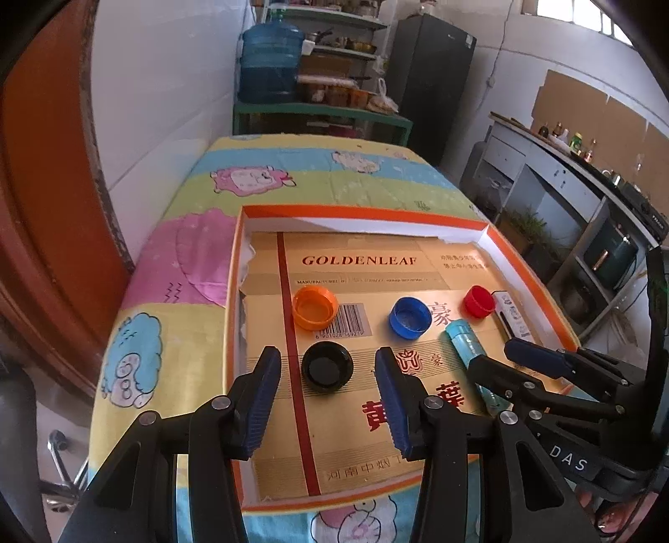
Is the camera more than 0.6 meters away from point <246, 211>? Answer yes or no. No.
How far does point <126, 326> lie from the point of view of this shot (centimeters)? Around 15.1 centimeters.
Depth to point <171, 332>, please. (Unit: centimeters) Around 15.6 centimeters.
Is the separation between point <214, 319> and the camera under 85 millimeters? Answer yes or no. No.
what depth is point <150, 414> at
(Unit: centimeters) Around 6.3 centimeters.
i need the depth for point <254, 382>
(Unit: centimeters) Around 9.0 centimeters.
